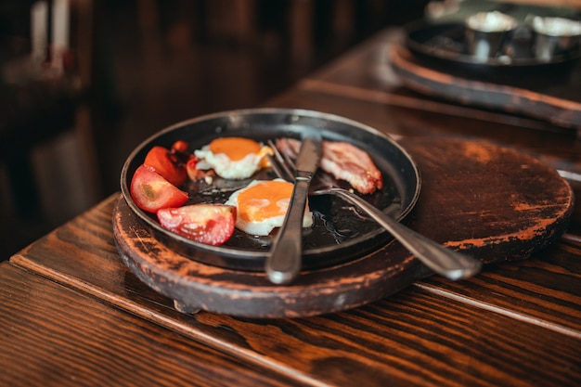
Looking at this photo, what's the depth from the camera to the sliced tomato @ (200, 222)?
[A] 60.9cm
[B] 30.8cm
[A] 60.9cm
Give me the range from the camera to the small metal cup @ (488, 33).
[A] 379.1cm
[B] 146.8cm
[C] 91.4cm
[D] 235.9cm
[C] 91.4cm
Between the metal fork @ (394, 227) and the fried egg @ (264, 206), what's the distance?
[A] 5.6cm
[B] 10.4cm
[B] 10.4cm
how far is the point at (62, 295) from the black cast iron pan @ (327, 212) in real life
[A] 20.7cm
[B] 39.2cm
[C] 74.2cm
[A] 20.7cm
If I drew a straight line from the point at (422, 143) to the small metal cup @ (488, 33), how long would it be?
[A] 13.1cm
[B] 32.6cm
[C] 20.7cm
[C] 20.7cm
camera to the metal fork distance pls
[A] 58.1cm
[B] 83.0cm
[A] 58.1cm
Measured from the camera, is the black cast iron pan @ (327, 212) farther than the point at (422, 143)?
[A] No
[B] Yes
[A] No
